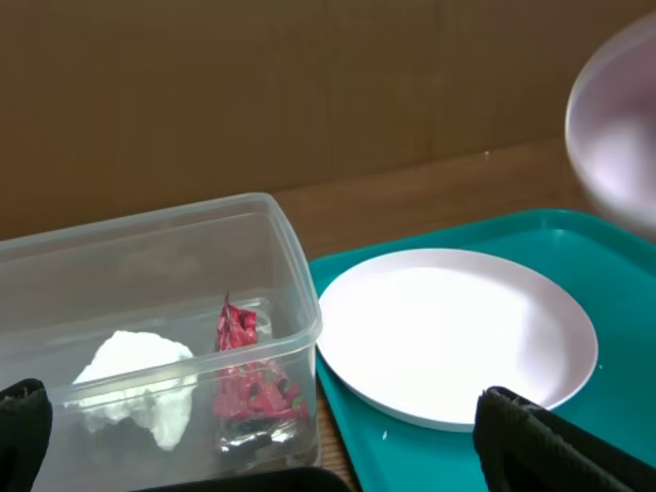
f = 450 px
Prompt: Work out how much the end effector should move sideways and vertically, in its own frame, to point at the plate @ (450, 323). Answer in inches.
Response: Right 5.6 inches / down 5.0 inches

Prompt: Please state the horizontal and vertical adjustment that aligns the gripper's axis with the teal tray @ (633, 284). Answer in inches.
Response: Right 11.6 inches / down 4.3 inches

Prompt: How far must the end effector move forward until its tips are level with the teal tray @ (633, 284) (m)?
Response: Roughly 0.231 metres

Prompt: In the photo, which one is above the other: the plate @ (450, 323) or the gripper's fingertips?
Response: The plate @ (450, 323)

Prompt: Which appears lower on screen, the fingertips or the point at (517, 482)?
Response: The point at (517, 482)

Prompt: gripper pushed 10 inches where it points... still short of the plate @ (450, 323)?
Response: No

